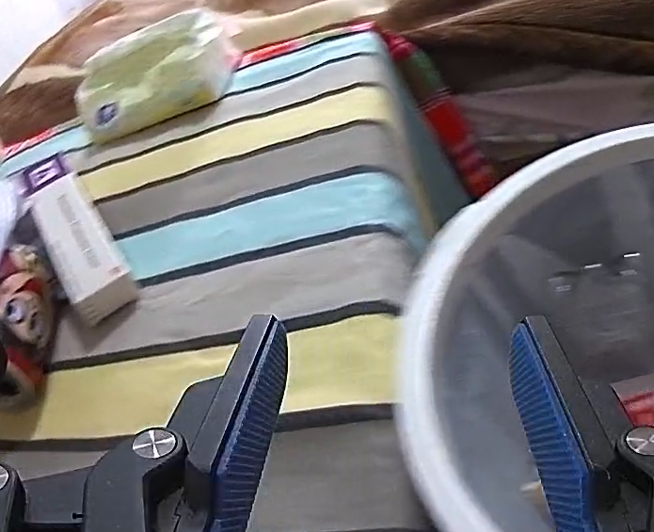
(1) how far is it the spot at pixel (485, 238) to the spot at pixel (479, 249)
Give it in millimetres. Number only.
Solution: 6
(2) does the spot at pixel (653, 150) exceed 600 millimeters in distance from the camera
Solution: no
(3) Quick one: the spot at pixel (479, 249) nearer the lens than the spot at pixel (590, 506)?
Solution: no
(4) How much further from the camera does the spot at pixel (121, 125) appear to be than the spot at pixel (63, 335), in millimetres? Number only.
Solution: 152
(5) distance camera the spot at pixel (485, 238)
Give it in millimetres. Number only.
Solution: 251
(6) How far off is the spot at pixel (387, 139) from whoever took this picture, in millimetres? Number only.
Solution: 349
